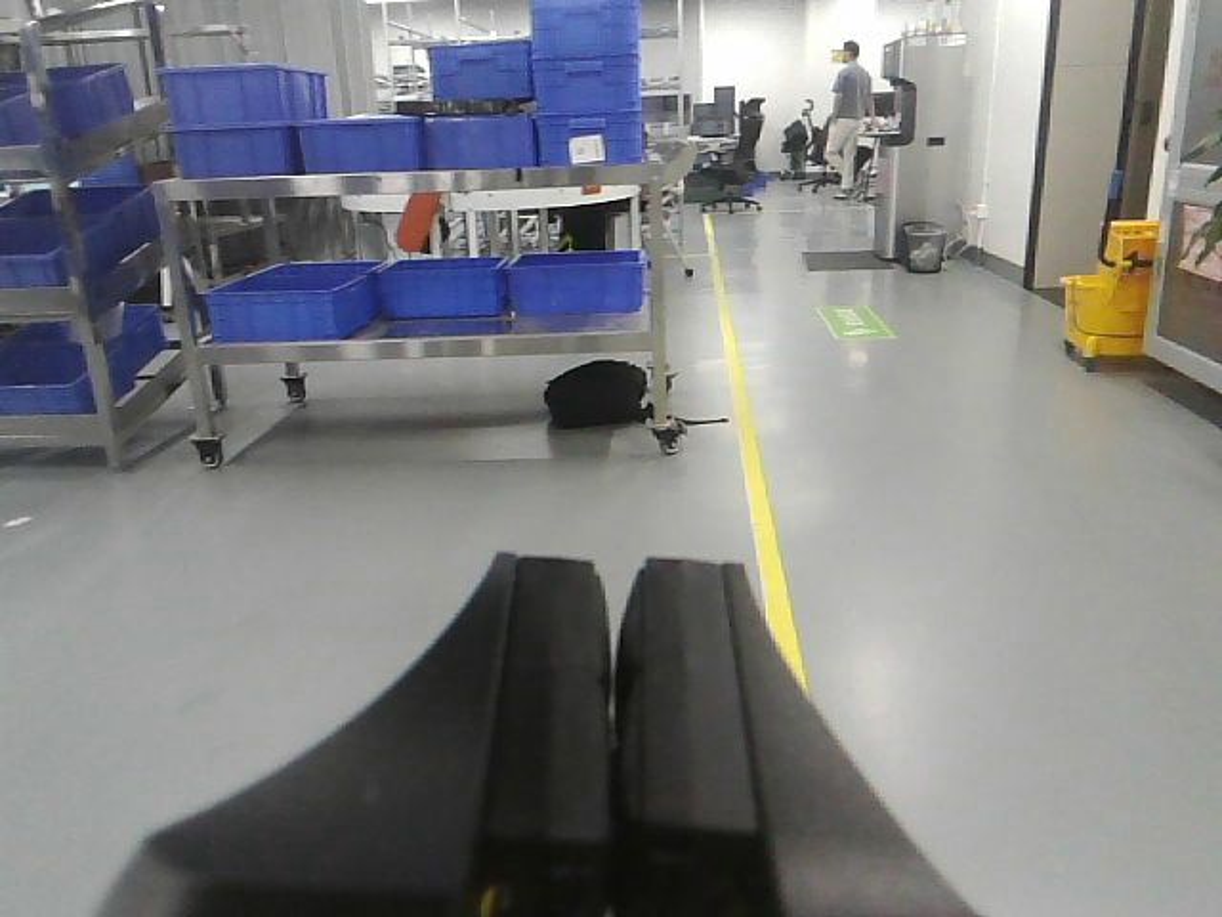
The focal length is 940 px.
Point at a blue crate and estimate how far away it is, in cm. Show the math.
Location: (325, 300)
Edges: (209, 303), (375, 299)
Size in pixels = sqrt((375 - 209)^2 + (303 - 299)^2) = 166 px
Actual size ≈ 47.9 cm
Distance from the camera = focal length * actual size / size in pixels = 940 * 47.9 / 166 = 271.2 cm
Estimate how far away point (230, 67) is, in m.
2.569
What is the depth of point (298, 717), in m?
1.691
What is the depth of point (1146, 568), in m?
2.092
